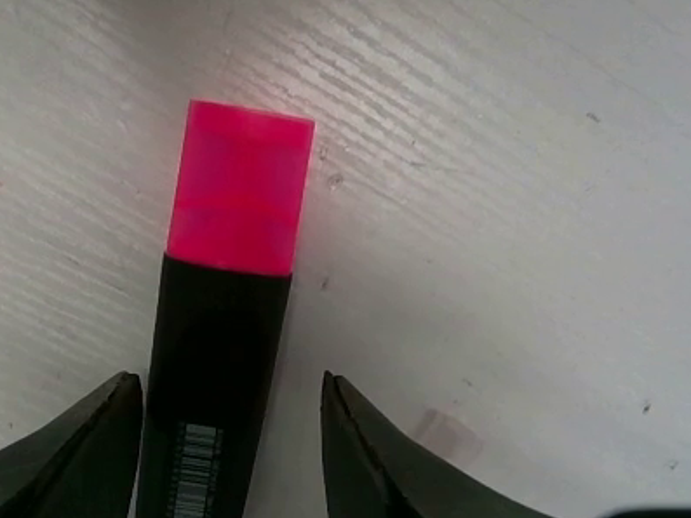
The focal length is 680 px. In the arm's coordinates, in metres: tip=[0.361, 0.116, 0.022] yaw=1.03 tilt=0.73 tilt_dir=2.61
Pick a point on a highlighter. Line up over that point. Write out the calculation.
Highlighter: pixel (223, 393)
Where the gripper would land: (229, 391)
Offset right in the image ≈ -0.001 m
Offset up in the image ≈ 0.001 m
Image right, in the arm's axes = (cos(yaw), sin(yaw)) = (cos(1.03), sin(1.03)) = (0.515, 0.857)
Image up, in the arm's axes = (-sin(yaw), cos(yaw)) = (-0.857, 0.515)
Move = offset right × image right + offset up × image up = -0.001 × (0.515, 0.857) + 0.001 × (-0.857, 0.515) = (-0.001, 0.000) m
Target = tip + move = (0.361, 0.116) + (-0.001, 0.000) = (0.360, 0.116) m
Distance to move = √((-0.001)² + 0.000²) = 0.001 m
Already lined up (within 0.02 m)? 0.001 < 0.02, so yes
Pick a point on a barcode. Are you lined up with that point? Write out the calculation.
Barcode: pixel (195, 489)
Where the gripper would land: (229, 391)
Offset right in the image ≈ -0.007 m
Offset up in the image ≈ -0.023 m
Image right, in the arm's axes = (cos(yaw), sin(yaw)) = (cos(1.03), sin(1.03)) = (0.515, 0.857)
Image up, in the arm's axes = (-sin(yaw), cos(yaw)) = (-0.857, 0.515)
Move = offset right × image right + offset up × image up = -0.007 × (0.515, 0.857) + (-0.023) × (-0.857, 0.515) = (0.016, -0.018) m
Target = tip + move = (0.361, 0.116) + (0.016, -0.018) = (0.377, 0.098) m
Distance to move = √(0.016² + (-0.018)²) = 0.024 m
Lined up (within 0.02 m)? 0.024 ≥ 0.02, so no
